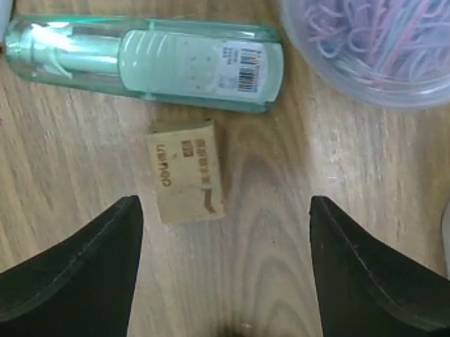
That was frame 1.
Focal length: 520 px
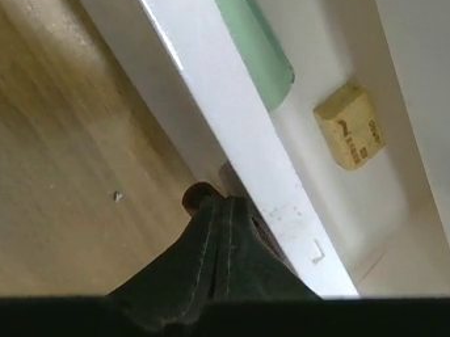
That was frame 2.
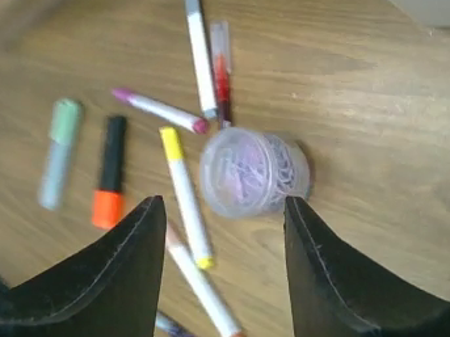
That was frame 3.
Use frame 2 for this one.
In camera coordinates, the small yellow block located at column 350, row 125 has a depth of 22.7 cm.
